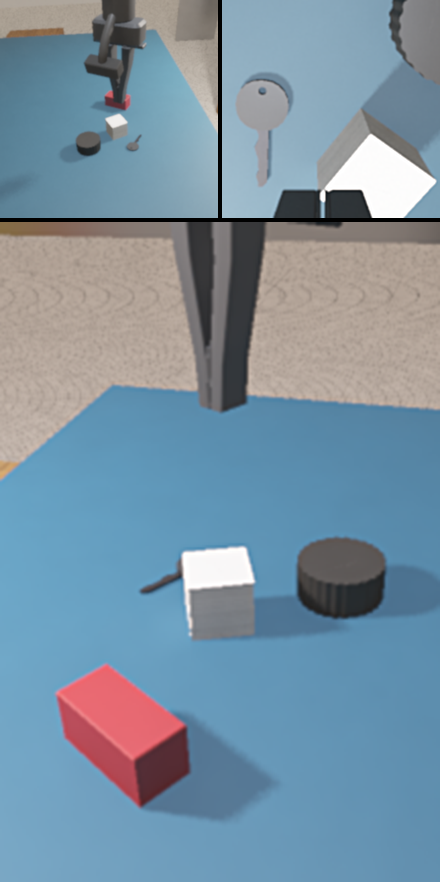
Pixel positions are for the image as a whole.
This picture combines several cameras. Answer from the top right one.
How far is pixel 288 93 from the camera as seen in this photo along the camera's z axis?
0.695 ft

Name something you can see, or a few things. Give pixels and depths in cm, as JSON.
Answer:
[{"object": "cube", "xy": [375, 169], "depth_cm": 18.6}, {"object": "key", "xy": [262, 116], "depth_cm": 21.2}]

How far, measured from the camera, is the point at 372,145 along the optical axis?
0.183 metres

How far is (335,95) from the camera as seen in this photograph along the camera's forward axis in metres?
0.213

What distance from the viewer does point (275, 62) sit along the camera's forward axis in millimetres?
207
